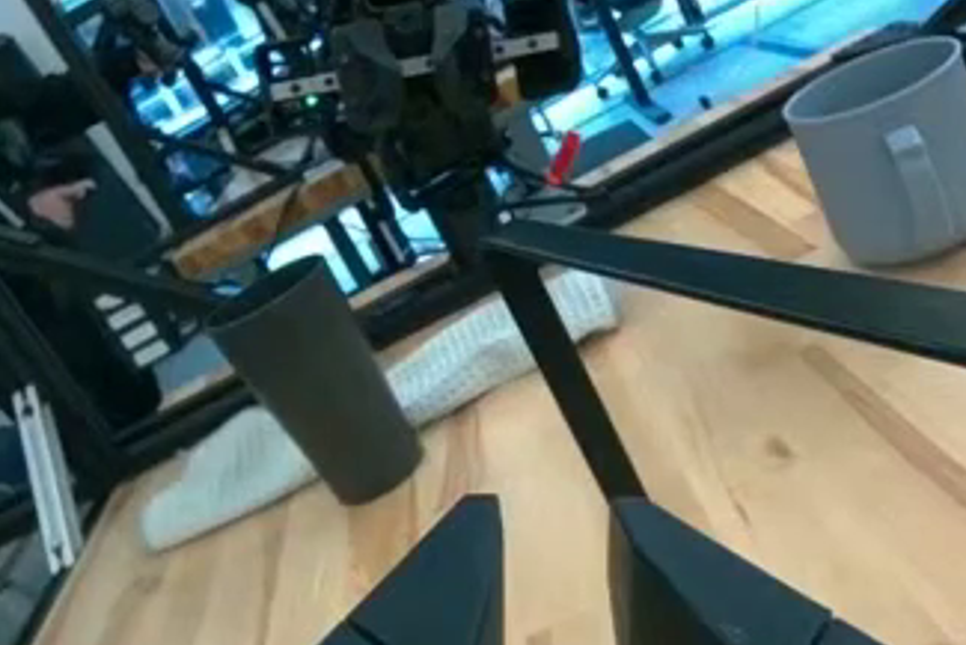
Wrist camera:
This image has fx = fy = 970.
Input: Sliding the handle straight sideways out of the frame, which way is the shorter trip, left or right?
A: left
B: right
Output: B
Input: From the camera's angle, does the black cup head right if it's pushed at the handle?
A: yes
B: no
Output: A
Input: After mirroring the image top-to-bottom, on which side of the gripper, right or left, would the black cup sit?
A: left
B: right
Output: A
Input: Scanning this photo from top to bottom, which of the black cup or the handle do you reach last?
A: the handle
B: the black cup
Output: B
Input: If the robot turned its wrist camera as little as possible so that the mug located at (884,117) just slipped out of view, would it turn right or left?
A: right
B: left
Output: B
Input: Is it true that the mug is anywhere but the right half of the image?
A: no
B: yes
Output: A
